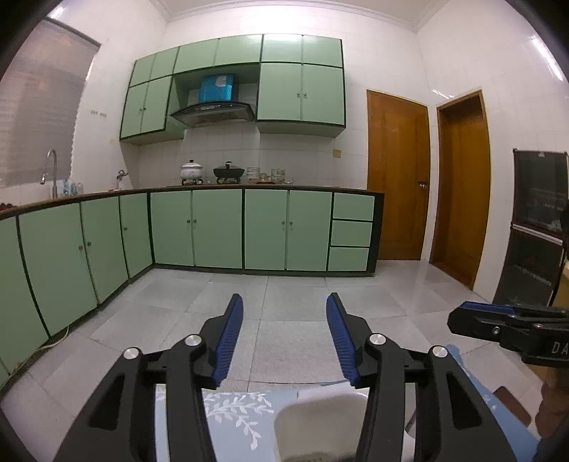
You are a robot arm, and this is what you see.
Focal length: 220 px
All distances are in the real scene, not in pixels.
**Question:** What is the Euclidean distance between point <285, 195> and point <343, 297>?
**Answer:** 3.0 feet.

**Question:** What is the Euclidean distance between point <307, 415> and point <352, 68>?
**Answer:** 9.6 feet.

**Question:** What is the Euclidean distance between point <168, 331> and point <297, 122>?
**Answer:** 6.1 feet.

